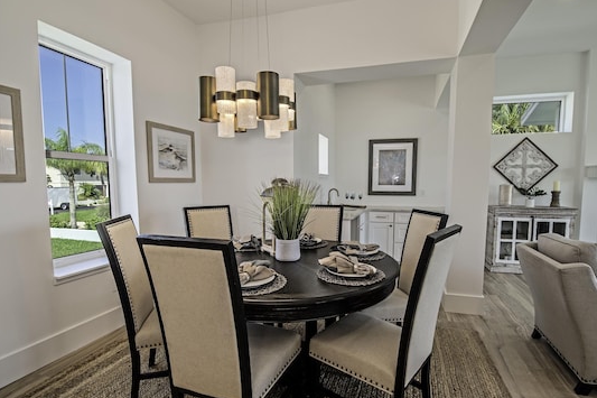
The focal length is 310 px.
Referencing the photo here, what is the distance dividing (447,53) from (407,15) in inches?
21.3

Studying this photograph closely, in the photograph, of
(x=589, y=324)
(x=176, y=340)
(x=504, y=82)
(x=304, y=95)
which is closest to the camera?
(x=176, y=340)

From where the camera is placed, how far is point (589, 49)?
13.3 feet

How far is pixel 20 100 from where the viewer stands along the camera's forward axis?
6.87 ft

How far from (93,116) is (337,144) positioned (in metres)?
3.72

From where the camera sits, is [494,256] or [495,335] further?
[494,256]

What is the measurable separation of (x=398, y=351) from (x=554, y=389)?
1.28 metres

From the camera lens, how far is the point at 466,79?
2.83 metres

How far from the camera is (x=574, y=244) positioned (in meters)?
1.87

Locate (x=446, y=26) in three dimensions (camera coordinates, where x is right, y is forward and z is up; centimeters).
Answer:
(136, 287, 157)

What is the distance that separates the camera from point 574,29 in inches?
140

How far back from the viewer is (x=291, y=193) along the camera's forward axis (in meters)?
1.76

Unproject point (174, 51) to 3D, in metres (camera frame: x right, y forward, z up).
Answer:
(-1.29, 3.40, 1.54)

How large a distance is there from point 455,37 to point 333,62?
45.0 inches

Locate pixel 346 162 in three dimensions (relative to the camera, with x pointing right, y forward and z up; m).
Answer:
(0.86, 5.56, 0.65)

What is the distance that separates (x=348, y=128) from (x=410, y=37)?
8.43 ft

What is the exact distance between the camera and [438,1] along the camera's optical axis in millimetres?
2895

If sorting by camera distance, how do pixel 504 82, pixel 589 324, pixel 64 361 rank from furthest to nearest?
pixel 504 82 > pixel 64 361 > pixel 589 324

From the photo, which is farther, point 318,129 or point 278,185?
point 318,129

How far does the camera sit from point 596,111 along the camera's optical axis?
4056mm

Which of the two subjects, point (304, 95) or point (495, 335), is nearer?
point (495, 335)

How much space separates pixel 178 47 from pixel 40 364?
3056mm

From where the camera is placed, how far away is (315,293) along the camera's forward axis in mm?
1378
